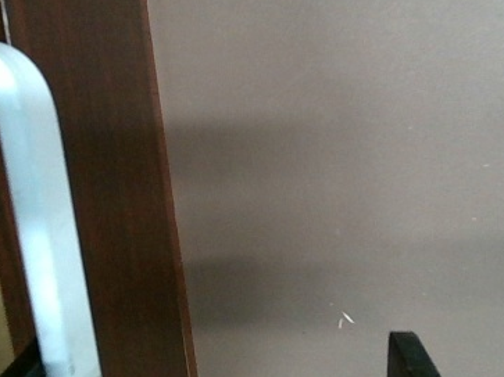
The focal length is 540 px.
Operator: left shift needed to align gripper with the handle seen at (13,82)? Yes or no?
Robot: Yes.
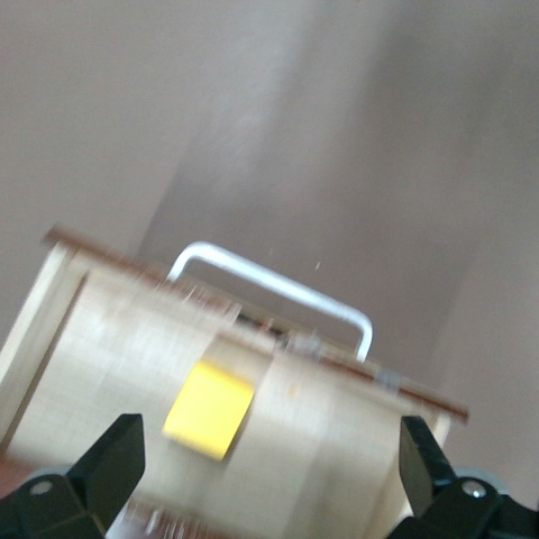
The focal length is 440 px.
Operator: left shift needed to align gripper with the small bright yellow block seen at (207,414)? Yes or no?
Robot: Yes.
